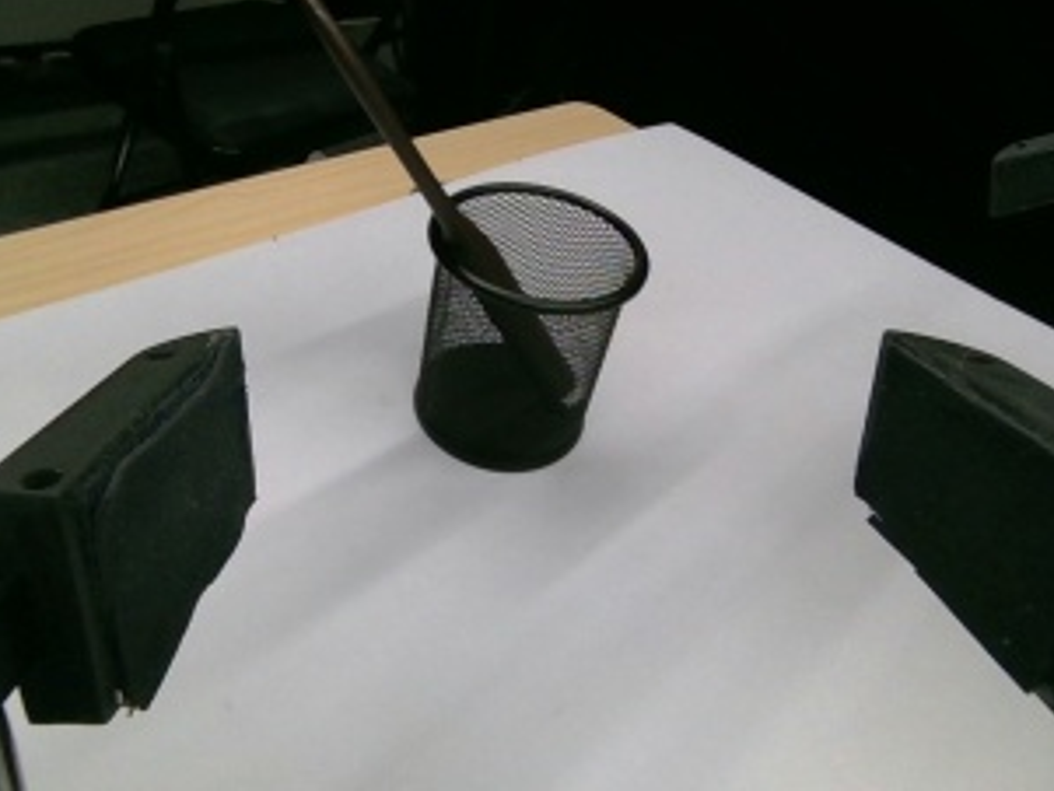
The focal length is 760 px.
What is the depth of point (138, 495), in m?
0.072
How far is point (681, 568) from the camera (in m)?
0.324
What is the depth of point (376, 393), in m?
0.366
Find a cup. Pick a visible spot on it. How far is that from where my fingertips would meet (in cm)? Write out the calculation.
Where the fingertips would meet: at (575, 385), depth ≈ 11.2 cm
Cup: at (516, 330), depth ≈ 28.9 cm
Ahead = object depth − fingertip depth = 28.9 − 11.2 = 17.7 cm
Right of the fingertips ≈ -0.6 cm
Down from the fingertips ≈ -1.8 cm
Total distance = √(ahead² + right² + down²) = √(17.7² + (-0.6)² + (-1.8)²) = 17.8 cm
